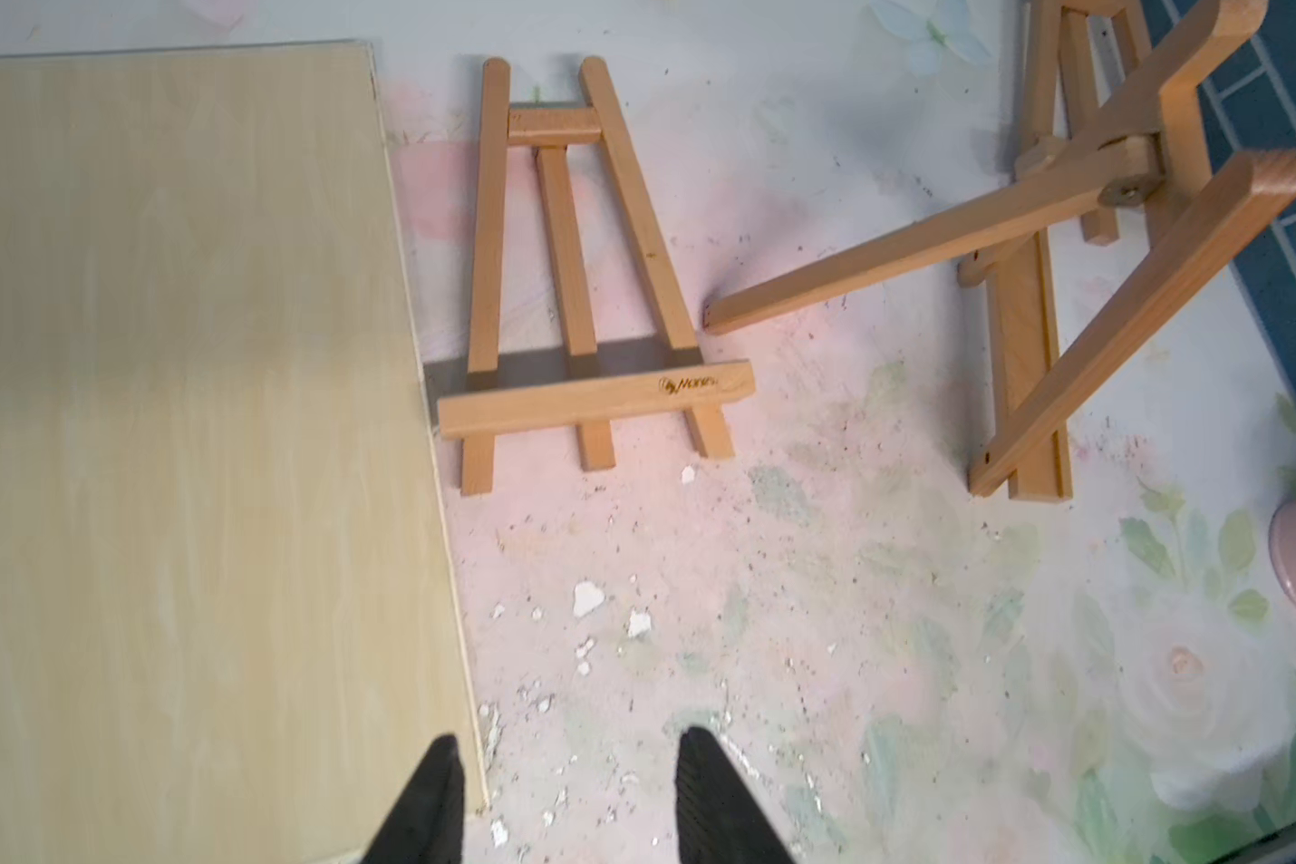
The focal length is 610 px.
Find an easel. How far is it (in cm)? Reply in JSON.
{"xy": [697, 386], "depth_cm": 36.9}
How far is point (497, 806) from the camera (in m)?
0.338
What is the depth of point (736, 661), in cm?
38.0
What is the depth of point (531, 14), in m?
0.469
